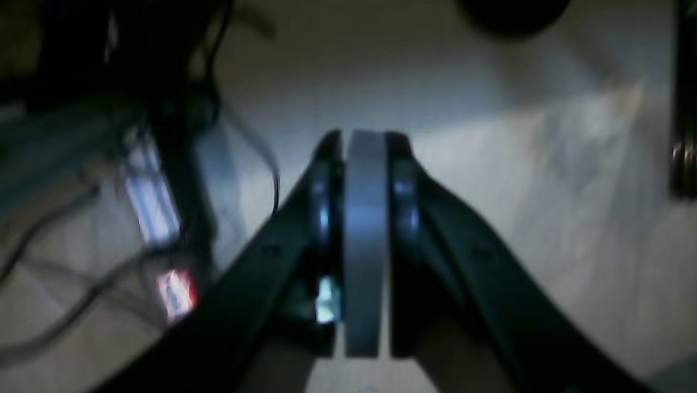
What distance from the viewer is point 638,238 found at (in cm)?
36.5

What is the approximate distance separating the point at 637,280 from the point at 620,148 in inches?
3.88

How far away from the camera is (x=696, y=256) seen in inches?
14.22

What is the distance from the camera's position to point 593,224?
0.37m

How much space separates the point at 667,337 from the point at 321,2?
35.2 centimetres

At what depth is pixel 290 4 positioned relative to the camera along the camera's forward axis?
34.9 cm

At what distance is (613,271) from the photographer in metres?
0.37

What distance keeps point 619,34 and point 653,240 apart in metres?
0.15

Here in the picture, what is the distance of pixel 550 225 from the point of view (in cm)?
37.4

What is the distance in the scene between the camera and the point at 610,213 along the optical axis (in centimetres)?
36.6

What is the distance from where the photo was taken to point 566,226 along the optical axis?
1.220ft

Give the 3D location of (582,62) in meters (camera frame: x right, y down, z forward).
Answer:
(0.164, -0.094, 0.357)

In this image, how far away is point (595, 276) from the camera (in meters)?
0.37

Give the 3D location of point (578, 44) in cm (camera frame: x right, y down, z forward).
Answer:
(16.0, -10.6, 35.6)

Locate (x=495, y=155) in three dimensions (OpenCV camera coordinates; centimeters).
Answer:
(10.8, -3.0, 37.8)
